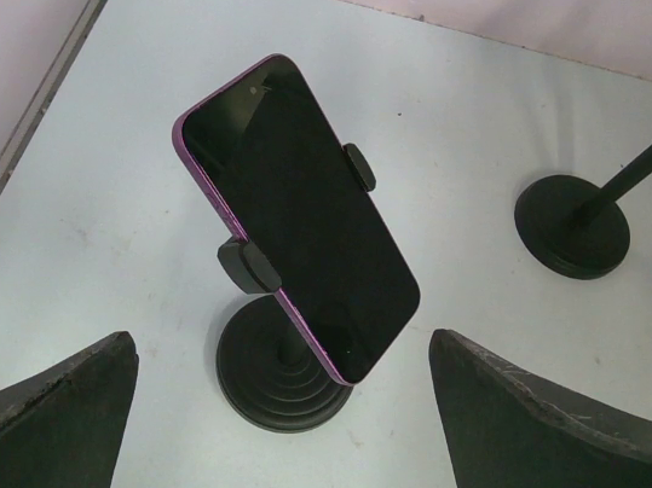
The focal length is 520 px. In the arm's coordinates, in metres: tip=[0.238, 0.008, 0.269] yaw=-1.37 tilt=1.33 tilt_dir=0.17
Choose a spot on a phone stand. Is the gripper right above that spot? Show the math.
Phone stand: pixel (280, 390)
Spot straight below the gripper: (242, 454)
Error right in the picture ≈ 0.028 m
Error up in the picture ≈ 0.045 m
Picture right, in the arm's axes = (cos(yaw), sin(yaw)) = (cos(-1.37), sin(-1.37)) = (0.199, -0.980)
Picture up, in the arm's axes = (-sin(yaw), cos(yaw)) = (0.980, 0.199)
Move = error right * picture right + error up * picture up = 0.028 * (0.199, -0.980) + 0.045 * (0.980, 0.199) = (0.050, -0.018) m
New position = tip + move = (0.238, 0.008) + (0.050, -0.018) = (0.288, -0.010) m
Distance to move = sqrt(0.050^2 + (-0.018)^2) = 0.053 m
Lined up (within 0.02 m)? 0.053 >= 0.02, so no
